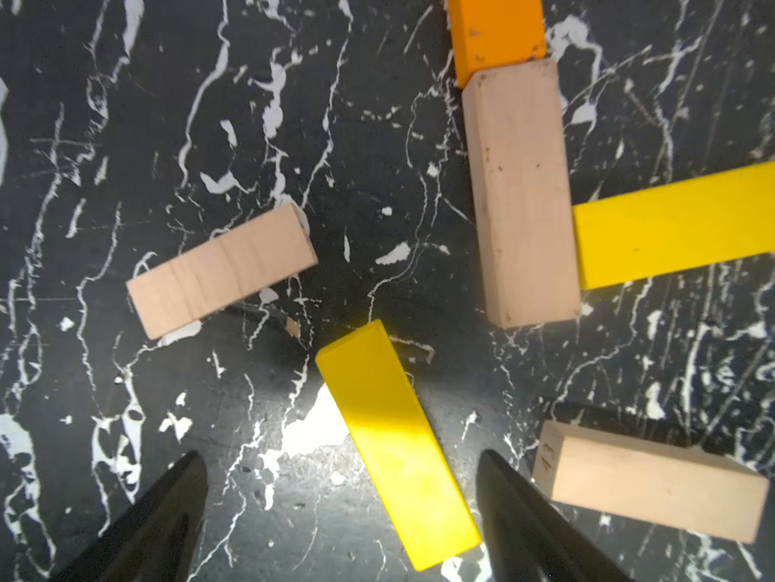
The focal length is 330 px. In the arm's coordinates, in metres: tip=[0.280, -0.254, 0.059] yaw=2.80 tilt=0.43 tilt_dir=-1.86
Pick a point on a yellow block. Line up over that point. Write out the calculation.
Yellow block: at (359, 362)
Going straight down, the gripper lands at: (344, 423)
Error right in the image: about 0.005 m
Error up in the image: about 0.022 m
Image right, in the arm's axes = (cos(yaw), sin(yaw)) = (cos(2.80), sin(2.80)) = (-0.942, 0.335)
Image up, in the arm's axes = (-sin(yaw), cos(yaw)) = (-0.335, -0.942)
Move = error right * image right + error up * image up = 0.005 * (-0.942, 0.335) + 0.022 * (-0.335, -0.942) = (-0.012, -0.019) m
Target = tip + move = (0.280, -0.254) + (-0.012, -0.019) = (0.268, -0.273) m
Length of the move = sqrt((-0.012)^2 + (-0.019)^2) = 0.022 m
Lined up before the move (within 0.02 m)? 0.022 >= 0.02, so no
